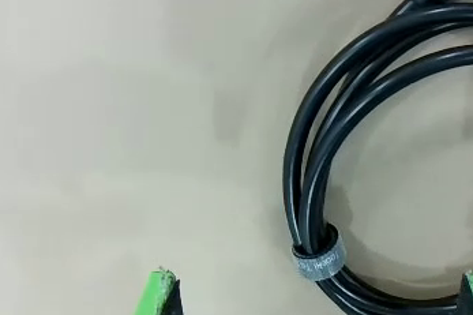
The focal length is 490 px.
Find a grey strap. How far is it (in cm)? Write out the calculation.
Position in the image: (318, 267)
Opposite edges: (297, 269), (345, 248)
Size in pixels = sqrt((345 - 297)**2 + (269 - 248)**2) = 52 px
True size ~ 1.9 cm
Depth = focal length * true size / size in pixels = 490 * 1.9 / 52 = 17.9 cm
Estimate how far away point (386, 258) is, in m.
0.203
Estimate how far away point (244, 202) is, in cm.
19.5
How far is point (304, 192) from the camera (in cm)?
17.3
